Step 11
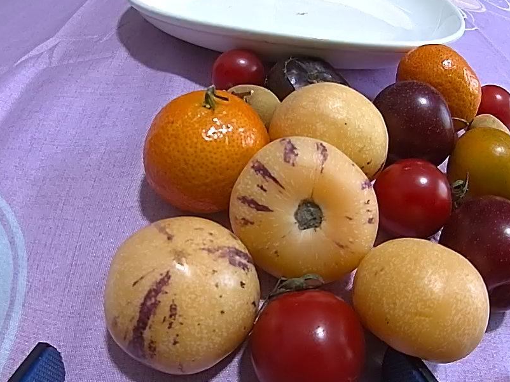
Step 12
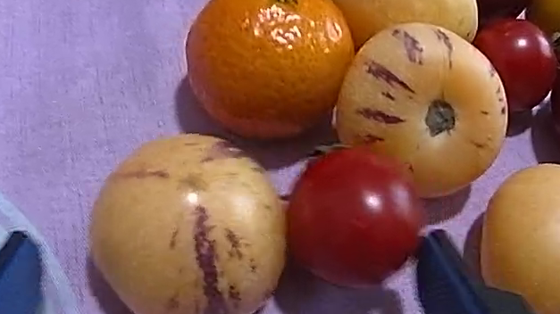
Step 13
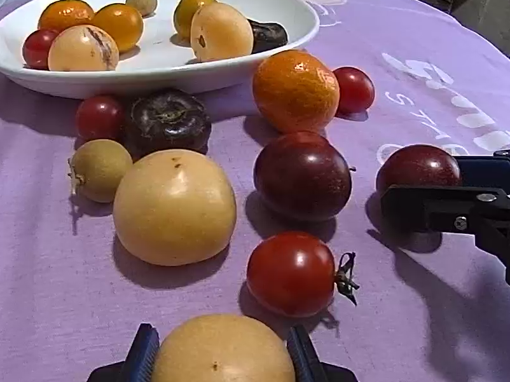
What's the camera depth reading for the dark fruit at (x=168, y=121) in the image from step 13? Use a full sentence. The distance between the camera and the dark fruit at (x=168, y=121) in the image from step 13 comes out to 18.1 centimeters.
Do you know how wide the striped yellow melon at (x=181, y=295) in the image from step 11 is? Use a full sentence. The width across the striped yellow melon at (x=181, y=295) in the image from step 11 works out to 4.0 centimeters.
